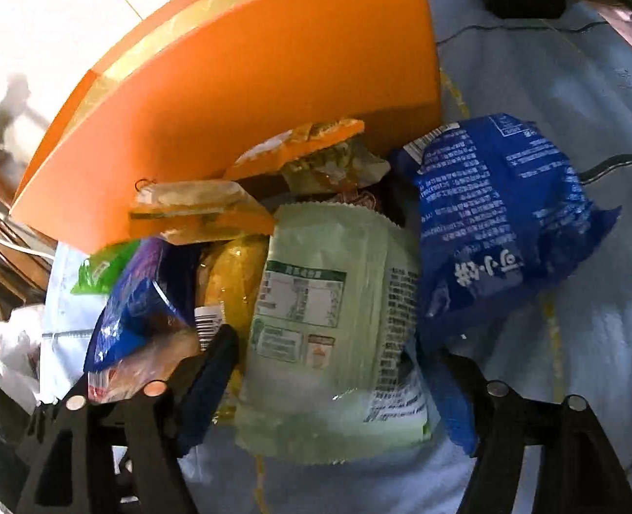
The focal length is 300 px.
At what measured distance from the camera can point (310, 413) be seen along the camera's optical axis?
10.1 centimetres

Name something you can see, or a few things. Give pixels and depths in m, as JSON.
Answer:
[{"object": "blue packet", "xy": [499, 211], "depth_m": 0.099}, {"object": "pale green packet", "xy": [328, 319], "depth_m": 0.108}]

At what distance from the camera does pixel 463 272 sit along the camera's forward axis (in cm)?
10.0

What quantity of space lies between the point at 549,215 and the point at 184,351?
0.559ft

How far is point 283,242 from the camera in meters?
0.12

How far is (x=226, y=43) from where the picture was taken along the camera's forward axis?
8.9 centimetres

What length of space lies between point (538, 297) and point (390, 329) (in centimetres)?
7.7

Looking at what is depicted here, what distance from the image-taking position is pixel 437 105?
0.12m

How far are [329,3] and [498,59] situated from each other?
0.17 meters

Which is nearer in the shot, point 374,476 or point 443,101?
point 374,476

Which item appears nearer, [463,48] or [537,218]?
[537,218]

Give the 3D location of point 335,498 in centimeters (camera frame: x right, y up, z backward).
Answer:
(0.8, -11.8, -11.3)

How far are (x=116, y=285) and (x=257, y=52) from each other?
0.16 meters

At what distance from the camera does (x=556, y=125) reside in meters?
0.13

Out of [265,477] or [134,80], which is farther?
[265,477]

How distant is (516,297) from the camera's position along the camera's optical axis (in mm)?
94

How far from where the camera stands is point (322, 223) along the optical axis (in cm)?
12.2

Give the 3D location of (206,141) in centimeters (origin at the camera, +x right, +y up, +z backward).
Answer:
(-5.5, 5.7, -13.7)
